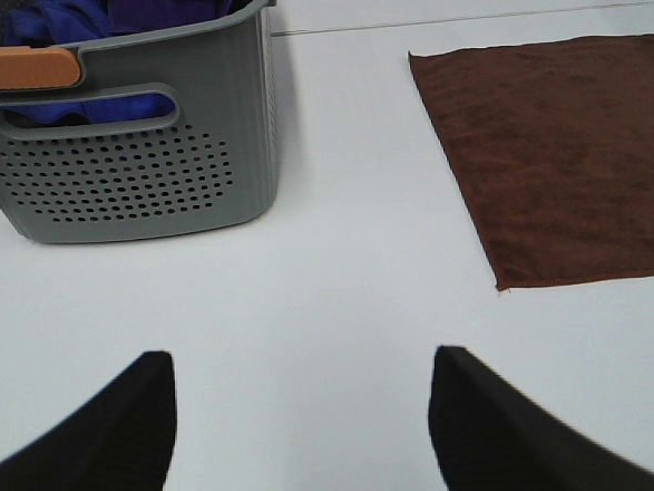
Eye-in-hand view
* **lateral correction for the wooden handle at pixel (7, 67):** left
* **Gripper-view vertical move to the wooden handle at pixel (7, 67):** up
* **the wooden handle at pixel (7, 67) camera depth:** 33.8 cm
